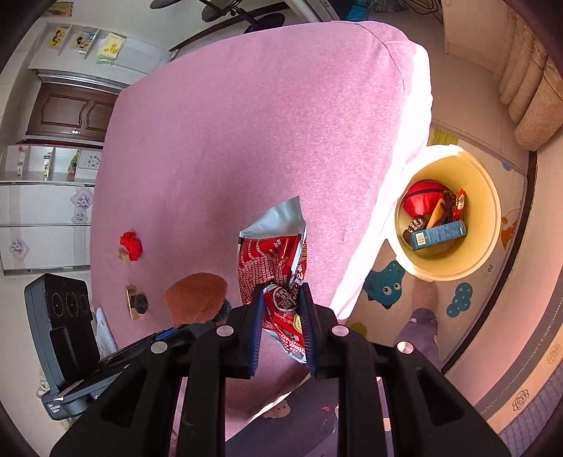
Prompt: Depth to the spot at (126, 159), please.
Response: 0.654 m

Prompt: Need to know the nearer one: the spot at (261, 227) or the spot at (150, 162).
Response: The spot at (261, 227)

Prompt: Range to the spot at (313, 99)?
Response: 0.221 m

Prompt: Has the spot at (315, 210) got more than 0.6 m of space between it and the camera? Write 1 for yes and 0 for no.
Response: 0

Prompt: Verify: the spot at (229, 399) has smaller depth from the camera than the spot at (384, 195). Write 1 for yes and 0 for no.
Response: 0

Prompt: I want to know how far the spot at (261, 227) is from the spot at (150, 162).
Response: 0.536 m

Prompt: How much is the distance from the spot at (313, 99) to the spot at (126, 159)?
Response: 0.788 m

